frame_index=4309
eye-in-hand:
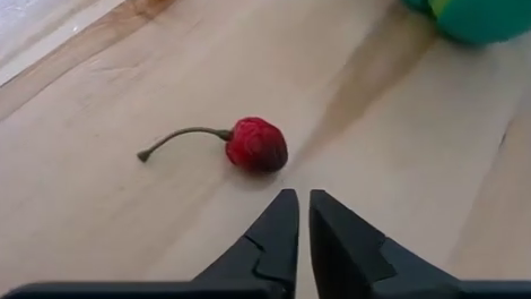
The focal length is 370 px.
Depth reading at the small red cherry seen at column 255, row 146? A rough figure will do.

roughly 13 centimeters

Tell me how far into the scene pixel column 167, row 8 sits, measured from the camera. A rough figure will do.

roughly 17 centimeters

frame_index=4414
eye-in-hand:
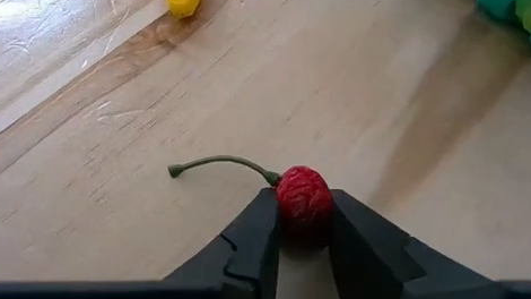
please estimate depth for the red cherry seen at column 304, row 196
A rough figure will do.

roughly 10 centimeters

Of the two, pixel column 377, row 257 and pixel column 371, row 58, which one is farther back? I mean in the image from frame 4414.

pixel column 371, row 58

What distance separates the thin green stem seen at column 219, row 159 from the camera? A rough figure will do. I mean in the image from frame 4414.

roughly 12 centimeters

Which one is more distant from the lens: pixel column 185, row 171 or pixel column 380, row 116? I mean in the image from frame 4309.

pixel column 380, row 116

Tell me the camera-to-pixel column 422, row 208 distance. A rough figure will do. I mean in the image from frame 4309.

roughly 15 centimeters

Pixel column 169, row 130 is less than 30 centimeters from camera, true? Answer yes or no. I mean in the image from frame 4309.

yes

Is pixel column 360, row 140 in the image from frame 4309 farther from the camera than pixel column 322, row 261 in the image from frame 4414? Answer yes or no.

yes

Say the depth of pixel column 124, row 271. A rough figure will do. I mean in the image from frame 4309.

roughly 12 centimeters

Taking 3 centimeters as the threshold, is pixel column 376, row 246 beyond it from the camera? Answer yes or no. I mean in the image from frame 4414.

yes

